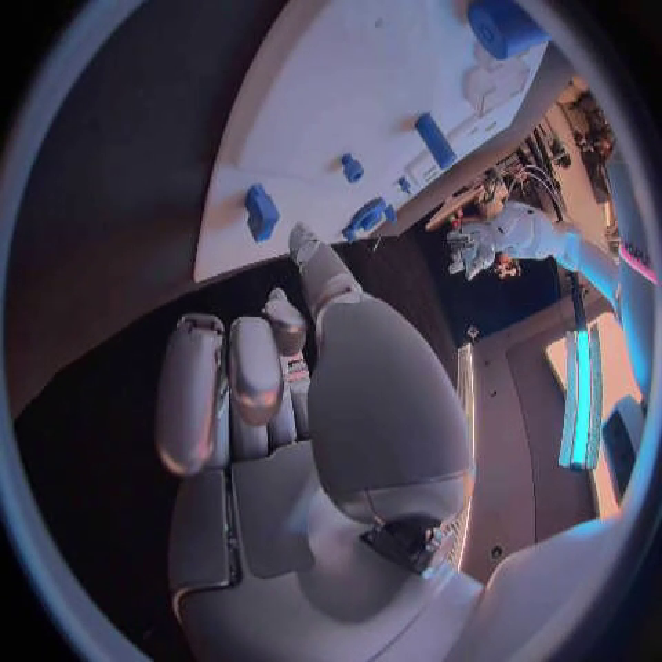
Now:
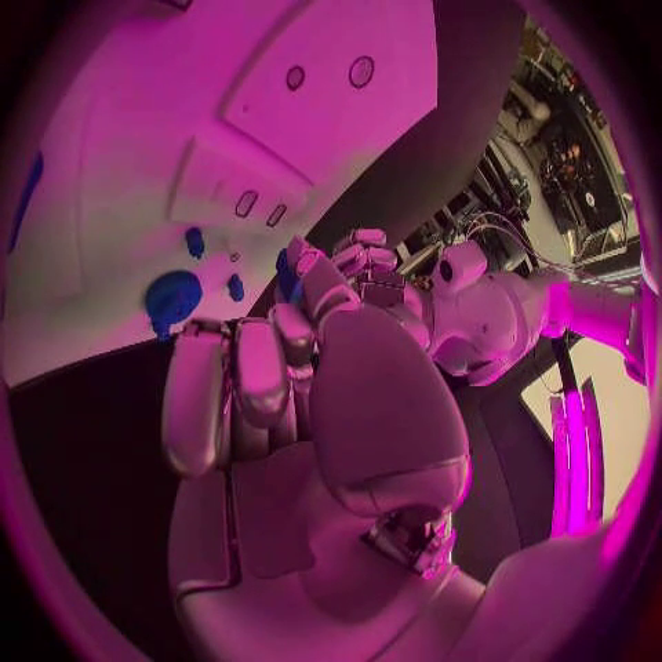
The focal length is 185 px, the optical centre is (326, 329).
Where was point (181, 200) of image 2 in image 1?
[418, 165]
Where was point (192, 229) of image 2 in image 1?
[403, 177]
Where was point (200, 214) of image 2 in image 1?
[416, 173]
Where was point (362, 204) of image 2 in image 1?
[455, 171]
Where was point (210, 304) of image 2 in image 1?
hidden
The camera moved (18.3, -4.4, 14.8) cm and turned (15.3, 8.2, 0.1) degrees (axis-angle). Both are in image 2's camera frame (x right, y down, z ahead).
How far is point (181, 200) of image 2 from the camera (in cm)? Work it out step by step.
In image 1: (418, 165)
Lens distortion: too large to triangulate
Depth ≈ 8.8 cm
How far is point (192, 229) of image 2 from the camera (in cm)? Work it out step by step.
In image 1: (403, 177)
Lens distortion: too large to triangulate
Depth ≈ 11.8 cm
